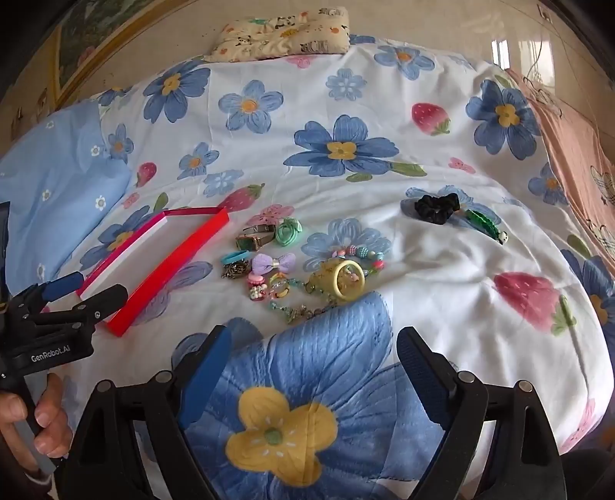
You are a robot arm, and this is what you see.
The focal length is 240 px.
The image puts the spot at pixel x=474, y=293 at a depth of 19 centimeters.
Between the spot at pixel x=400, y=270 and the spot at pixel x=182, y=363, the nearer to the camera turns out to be the spot at pixel x=182, y=363.
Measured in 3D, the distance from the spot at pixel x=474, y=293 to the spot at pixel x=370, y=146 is 53 centimeters.
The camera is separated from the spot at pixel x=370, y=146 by 58 centimeters.
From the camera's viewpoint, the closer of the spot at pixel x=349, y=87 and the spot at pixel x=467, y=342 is the spot at pixel x=467, y=342.
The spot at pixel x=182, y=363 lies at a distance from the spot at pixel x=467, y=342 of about 19 centimeters.
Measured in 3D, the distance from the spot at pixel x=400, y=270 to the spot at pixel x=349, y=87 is 57 centimeters.
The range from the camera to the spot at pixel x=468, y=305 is 18 centimeters.
